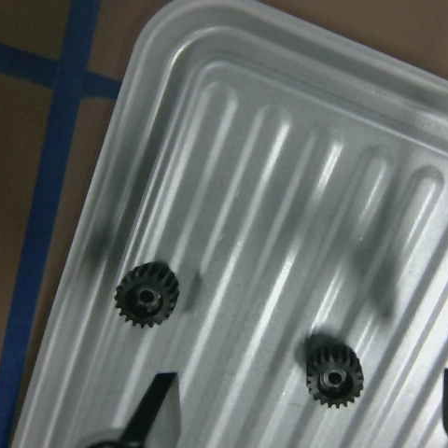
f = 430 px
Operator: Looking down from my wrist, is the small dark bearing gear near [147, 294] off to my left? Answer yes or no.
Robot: yes
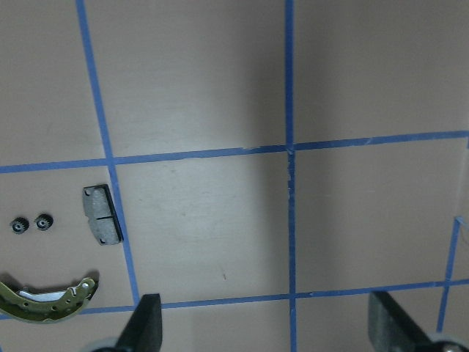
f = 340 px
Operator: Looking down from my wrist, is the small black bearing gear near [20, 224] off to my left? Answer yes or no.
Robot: yes
